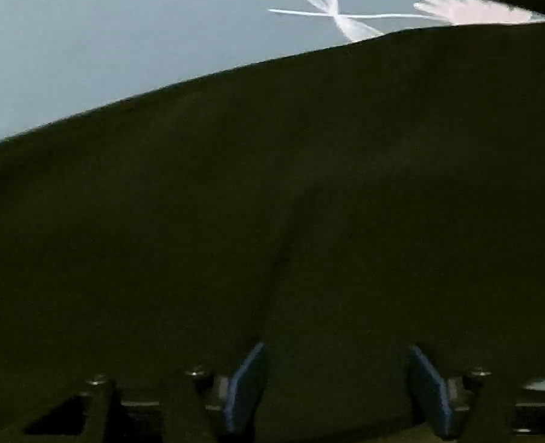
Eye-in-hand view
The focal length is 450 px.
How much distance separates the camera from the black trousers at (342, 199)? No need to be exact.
That's 8 inches.
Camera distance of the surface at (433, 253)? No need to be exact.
Approximately 7 inches.
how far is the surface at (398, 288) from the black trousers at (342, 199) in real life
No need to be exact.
Straight line: 2 inches.
